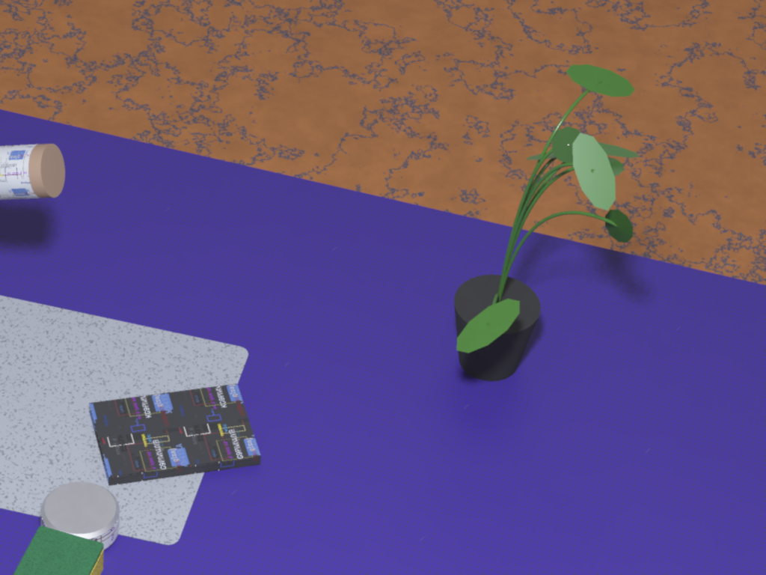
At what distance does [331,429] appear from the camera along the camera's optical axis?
296.3 centimetres

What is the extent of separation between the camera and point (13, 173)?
2815mm

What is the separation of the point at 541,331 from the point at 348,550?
43.7cm

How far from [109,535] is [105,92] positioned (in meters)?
2.048

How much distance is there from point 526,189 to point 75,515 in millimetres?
617

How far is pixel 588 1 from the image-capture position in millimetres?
5063

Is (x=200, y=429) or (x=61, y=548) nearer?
(x=61, y=548)

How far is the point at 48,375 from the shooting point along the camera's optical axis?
298.8 centimetres

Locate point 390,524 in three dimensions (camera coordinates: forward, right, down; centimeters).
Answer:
(286.2, 0.8, 26.3)

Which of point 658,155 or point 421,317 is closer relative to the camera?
point 421,317

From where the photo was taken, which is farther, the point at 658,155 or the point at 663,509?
the point at 658,155

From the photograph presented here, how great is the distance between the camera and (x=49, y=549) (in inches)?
107.80

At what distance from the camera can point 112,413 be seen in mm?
2933

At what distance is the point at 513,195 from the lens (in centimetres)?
460.6

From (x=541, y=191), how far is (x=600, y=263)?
0.356 m

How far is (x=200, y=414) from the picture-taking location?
115.89 inches

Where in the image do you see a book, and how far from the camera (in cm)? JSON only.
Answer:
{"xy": [173, 434], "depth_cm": 291.6}

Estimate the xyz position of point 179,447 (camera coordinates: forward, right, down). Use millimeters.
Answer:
(2902, -229, 180)
